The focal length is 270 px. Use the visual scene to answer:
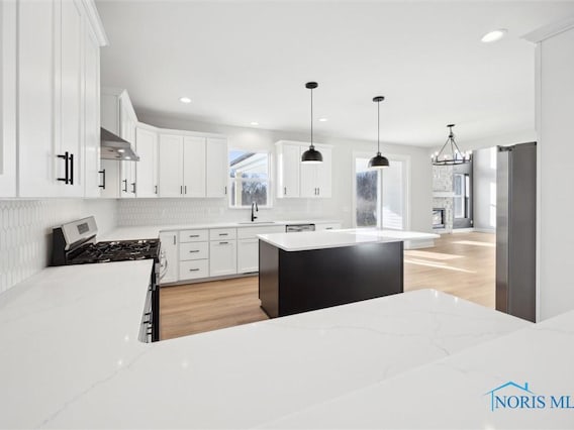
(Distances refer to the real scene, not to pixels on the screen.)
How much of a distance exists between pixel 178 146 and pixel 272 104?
5.23ft

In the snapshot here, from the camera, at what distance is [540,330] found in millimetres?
711

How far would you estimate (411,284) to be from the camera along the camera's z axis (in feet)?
13.7

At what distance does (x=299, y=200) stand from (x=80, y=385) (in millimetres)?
5176

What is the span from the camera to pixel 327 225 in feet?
17.3

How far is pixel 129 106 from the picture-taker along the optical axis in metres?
3.16

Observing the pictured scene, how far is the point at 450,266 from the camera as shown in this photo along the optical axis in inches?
206

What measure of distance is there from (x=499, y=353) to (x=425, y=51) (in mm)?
2889

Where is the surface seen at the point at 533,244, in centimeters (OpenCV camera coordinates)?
(200, 24, 231)

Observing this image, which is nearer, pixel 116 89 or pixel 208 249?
pixel 116 89

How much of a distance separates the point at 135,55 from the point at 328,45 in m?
1.82

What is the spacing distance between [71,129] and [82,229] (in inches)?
50.7

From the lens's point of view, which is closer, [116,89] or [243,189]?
[116,89]

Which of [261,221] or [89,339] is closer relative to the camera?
[89,339]

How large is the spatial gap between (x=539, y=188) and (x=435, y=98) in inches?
86.6

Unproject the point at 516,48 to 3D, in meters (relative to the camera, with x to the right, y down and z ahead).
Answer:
(2.16, -1.57, 2.67)

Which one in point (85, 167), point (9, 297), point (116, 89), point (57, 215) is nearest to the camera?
point (9, 297)

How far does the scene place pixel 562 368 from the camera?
1.81 feet

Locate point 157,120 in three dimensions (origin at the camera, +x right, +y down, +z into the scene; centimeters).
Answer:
(-213, -154, 434)

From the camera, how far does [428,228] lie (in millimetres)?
7277

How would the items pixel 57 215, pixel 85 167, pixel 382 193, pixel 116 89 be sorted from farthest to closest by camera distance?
pixel 382 193 → pixel 116 89 → pixel 57 215 → pixel 85 167

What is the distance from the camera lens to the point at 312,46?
248cm

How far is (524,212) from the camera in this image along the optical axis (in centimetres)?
235
